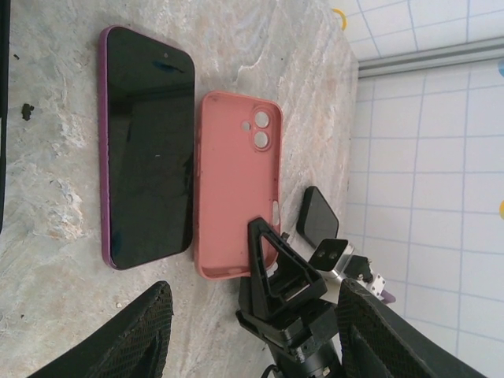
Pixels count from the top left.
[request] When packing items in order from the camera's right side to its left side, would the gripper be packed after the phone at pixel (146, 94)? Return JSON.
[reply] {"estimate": "no"}
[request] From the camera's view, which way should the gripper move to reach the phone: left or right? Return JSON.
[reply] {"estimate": "left"}
